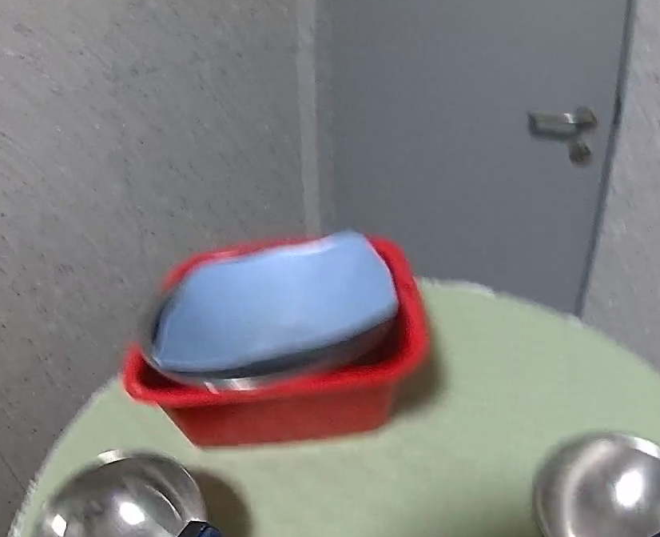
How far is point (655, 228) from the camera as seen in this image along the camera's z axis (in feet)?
2.74

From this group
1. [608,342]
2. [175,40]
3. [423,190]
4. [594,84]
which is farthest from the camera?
[423,190]

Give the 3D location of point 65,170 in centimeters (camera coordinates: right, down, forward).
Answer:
(-60.8, -25.1, 101.6)

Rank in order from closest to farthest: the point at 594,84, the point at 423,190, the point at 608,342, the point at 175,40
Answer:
the point at 608,342, the point at 594,84, the point at 175,40, the point at 423,190

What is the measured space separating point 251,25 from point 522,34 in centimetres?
69.6

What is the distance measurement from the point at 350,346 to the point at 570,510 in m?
0.19

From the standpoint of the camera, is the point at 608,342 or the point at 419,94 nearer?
the point at 608,342

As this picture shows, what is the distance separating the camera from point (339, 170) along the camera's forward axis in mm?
1564

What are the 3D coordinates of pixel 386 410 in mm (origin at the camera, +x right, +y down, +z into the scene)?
(40, 103, 351)

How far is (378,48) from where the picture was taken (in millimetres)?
1270

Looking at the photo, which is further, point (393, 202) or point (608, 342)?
point (393, 202)

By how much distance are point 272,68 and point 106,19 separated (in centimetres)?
51.3

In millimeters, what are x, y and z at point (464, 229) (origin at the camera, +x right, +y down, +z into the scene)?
(350, -109, 1285)

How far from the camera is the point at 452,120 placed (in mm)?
1186

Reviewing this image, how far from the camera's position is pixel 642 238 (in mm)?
866

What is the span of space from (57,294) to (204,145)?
0.52m

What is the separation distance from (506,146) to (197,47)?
79.8 centimetres

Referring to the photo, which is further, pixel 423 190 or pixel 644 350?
pixel 423 190

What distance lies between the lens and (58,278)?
3.512ft

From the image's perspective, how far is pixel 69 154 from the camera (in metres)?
1.01

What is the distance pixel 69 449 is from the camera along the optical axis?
0.38 metres

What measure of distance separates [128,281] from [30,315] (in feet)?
0.90

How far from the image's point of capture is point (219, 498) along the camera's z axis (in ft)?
1.05
